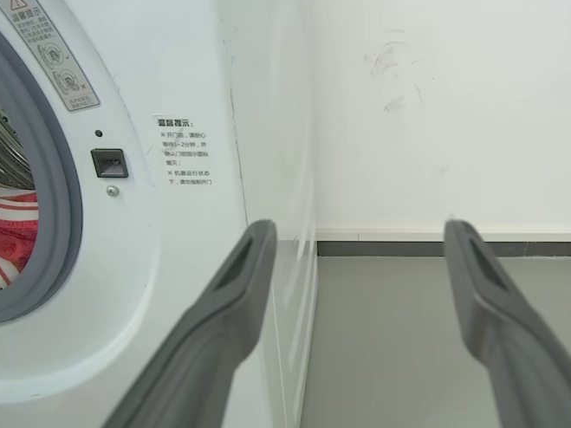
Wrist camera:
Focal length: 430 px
<question>I want to know how far the white wall at [477, 57] is from the camera. Report lengths in centimetres. Roughly is fine. Answer in a sentence.</question>
<answer>In this image, the depth of the white wall at [477, 57] is roughly 79 cm.</answer>
<question>Work out how far the point at [239, 325] is from the white wall at [477, 57]. Report lengths in centimetres. Roughly is fine. Answer in a sentence.</question>
<answer>A straight line from the point at [239, 325] to the white wall at [477, 57] would be 87 cm long.</answer>
<question>Is the point at [125, 177] nearer the camera than the point at [351, 309] is?</question>
<answer>Yes.</answer>
<question>Looking at this photo, is the point at [86, 46] or the point at [239, 325] farther from where the picture was taken? Answer in a sentence.</question>
<answer>Comparing the point at [239, 325] and the point at [86, 46], the more distant object is the point at [86, 46].</answer>
<question>Estimate the real-world distance between the point at [418, 345] and the point at [228, 124]. Report lengths in centimetres. Roughly is fine. Answer in a sentence.</question>
<answer>The estimated distance from the point at [228, 124] to the point at [418, 345] is 63 cm.</answer>
<question>What's the camera's distance to the point at [418, 345] in centimetres? Roughly is fine. Answer in a sentence.</question>
<answer>The camera depth at the point at [418, 345] is 77 cm.</answer>
